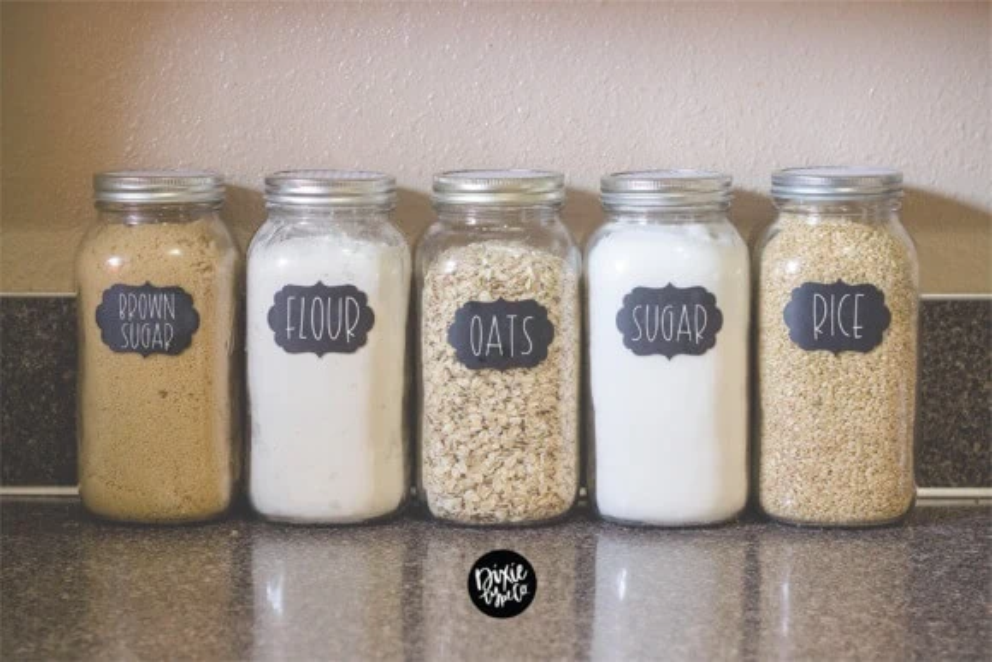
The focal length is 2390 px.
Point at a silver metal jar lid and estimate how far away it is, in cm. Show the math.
Pixel: (666, 189)
Endpoints: (601, 190), (729, 187)
Apparent size = √((729 − 601)² + (190 − 187)²) = 128 px
True size ≈ 8.5 cm
Distance from the camera = focal length × true size / apparent size = 2390 × 8.5 / 128 = 158.7 cm
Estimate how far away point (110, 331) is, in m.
1.577
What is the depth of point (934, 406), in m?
1.685
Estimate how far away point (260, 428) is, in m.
1.599
